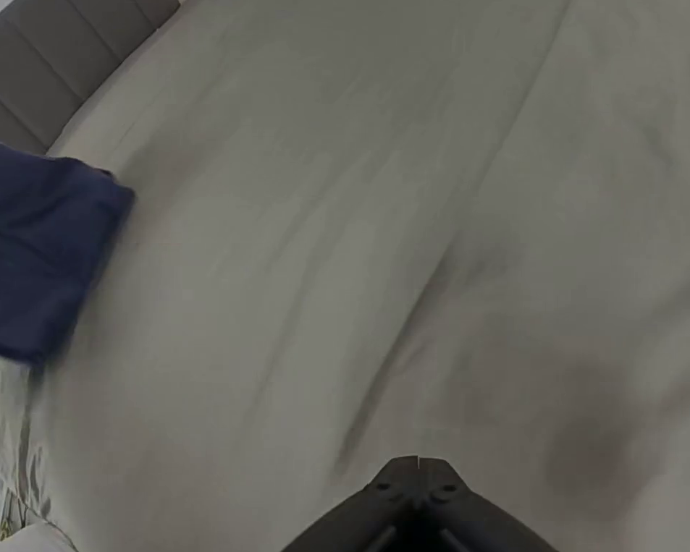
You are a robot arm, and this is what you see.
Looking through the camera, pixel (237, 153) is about 0.30 m away.
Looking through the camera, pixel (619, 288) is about 0.14 m away.
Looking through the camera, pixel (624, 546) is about 0.09 m away.
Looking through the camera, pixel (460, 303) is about 0.16 m away.
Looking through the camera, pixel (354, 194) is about 0.22 m away.
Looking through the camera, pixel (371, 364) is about 0.17 m away.
